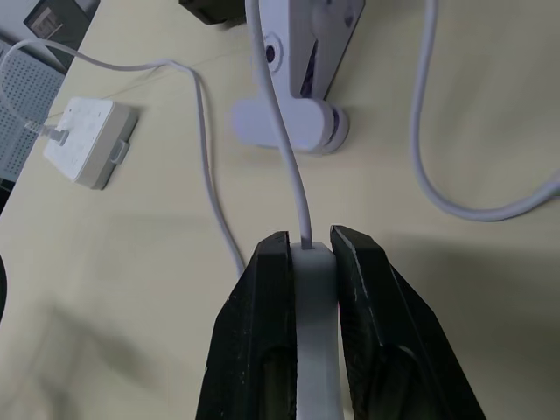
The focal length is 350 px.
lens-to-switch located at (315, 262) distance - 0.087 m
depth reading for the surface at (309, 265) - 0.087 m
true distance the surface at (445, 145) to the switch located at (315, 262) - 0.083 m
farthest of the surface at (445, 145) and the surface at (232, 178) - the surface at (232, 178)
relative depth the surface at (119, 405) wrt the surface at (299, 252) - 0.120 m
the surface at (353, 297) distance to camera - 0.073 m
